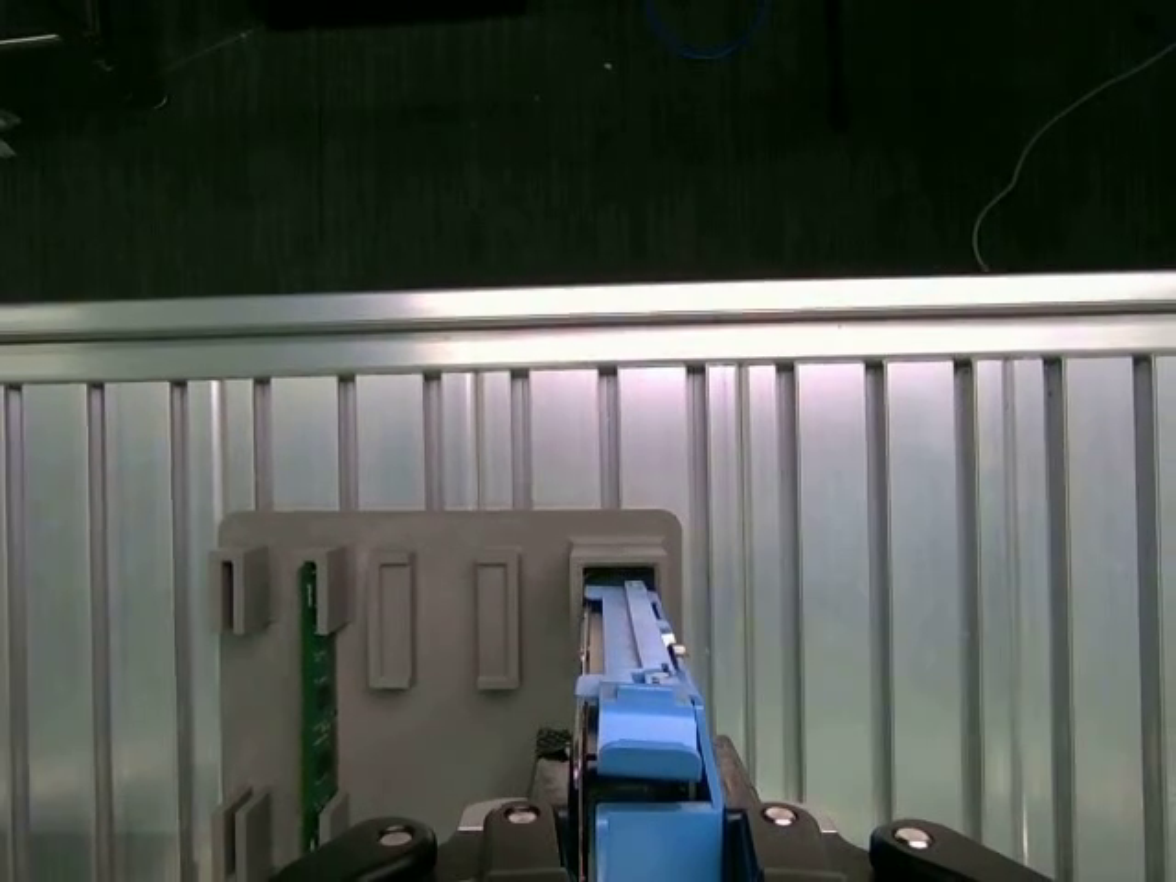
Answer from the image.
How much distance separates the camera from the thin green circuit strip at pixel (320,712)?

0.308 m

